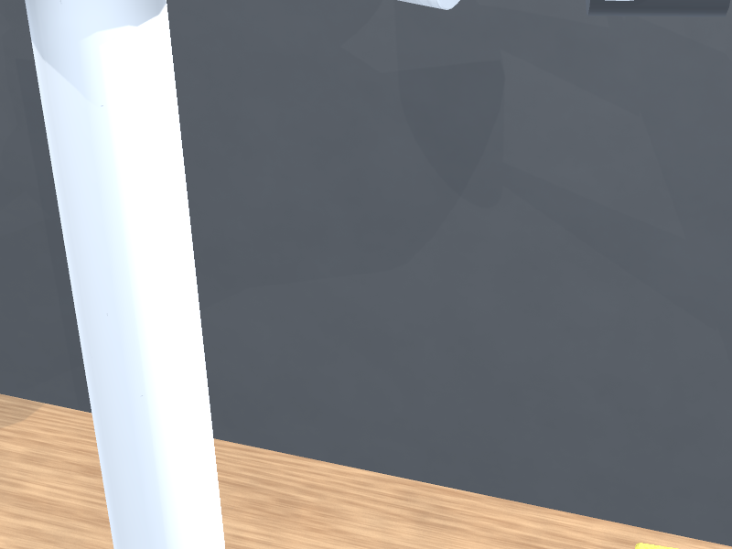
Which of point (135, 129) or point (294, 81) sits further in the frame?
point (294, 81)

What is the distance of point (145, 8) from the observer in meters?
0.642

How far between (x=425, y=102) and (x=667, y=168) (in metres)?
0.186

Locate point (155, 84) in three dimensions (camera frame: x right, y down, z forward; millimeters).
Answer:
(-81, -73, 662)

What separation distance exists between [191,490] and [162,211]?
153 millimetres

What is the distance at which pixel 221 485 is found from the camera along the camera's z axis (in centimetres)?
113.1

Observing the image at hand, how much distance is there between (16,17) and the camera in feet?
4.488

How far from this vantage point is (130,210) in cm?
68.5

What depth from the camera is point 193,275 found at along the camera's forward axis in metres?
0.731

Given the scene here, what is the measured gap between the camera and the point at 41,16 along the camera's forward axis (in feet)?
2.098

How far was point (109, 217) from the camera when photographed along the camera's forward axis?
2.252ft

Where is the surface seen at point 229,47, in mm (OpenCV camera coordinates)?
(-104, -173, 1321)

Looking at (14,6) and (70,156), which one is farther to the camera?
(14,6)

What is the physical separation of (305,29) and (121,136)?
64.0 centimetres

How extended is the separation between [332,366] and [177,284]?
2.563 feet

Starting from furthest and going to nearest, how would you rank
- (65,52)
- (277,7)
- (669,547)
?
(277,7)
(669,547)
(65,52)

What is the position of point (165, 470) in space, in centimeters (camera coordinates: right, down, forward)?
(-8.9, 8.7, 77.0)

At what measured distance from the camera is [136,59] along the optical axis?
2.129ft

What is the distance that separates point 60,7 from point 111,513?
0.270 metres

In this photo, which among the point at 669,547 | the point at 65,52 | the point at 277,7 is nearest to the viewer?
the point at 65,52

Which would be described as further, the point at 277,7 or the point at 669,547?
the point at 277,7

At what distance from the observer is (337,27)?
1279 millimetres

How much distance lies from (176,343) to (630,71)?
58.5cm
